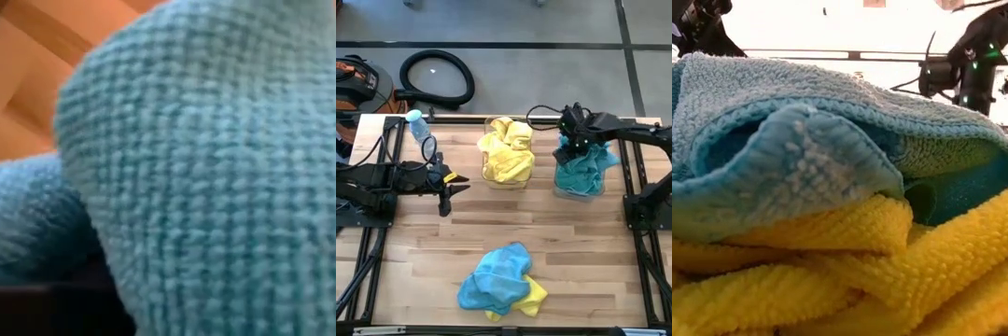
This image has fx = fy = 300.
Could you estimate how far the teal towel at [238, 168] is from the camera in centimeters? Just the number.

4.7

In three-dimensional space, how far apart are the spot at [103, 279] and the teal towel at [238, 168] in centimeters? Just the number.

3.4

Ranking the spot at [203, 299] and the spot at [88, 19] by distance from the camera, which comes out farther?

spot at [88, 19]

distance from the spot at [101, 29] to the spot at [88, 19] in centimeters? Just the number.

0.9

